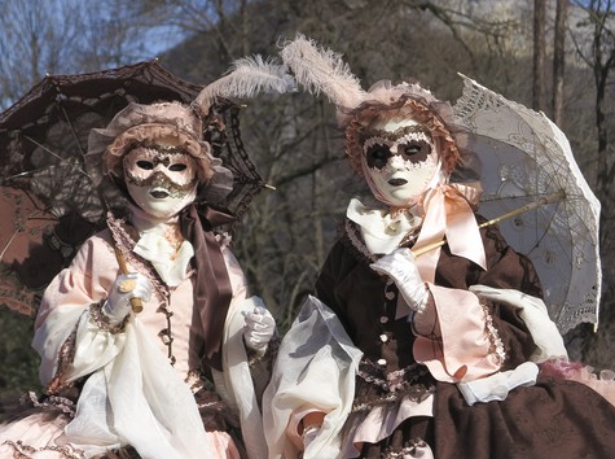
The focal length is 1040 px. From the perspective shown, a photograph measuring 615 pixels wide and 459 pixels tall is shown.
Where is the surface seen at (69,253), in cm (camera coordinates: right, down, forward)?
(-89, 9, 389)

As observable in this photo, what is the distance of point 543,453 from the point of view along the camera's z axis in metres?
2.84

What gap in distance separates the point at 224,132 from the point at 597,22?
209 inches

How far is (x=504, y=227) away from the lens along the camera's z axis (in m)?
3.64

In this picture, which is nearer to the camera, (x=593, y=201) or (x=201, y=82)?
(x=593, y=201)

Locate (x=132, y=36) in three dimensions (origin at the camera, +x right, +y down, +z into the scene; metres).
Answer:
(-1.88, -2.07, 11.15)

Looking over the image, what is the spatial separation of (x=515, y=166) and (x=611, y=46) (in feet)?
18.6

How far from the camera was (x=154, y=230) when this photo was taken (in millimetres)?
3644

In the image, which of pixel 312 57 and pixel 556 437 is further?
pixel 312 57

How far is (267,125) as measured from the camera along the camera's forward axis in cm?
1075

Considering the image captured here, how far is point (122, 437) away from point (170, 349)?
1.34 ft

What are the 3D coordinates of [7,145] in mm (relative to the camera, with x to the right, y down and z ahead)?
(-1113, -309, 3835)

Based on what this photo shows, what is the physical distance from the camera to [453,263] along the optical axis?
11.0 feet

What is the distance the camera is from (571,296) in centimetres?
337

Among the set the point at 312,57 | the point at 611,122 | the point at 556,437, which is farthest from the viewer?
the point at 611,122

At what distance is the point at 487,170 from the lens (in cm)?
361

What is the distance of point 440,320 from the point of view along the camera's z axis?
3145mm

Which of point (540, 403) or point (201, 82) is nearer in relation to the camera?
point (540, 403)

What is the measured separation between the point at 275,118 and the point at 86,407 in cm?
762

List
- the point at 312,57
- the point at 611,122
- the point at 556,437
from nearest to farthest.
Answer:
the point at 556,437 < the point at 312,57 < the point at 611,122

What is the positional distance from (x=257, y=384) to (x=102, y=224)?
87 centimetres

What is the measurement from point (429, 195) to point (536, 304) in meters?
0.49

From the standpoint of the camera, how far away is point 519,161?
138 inches
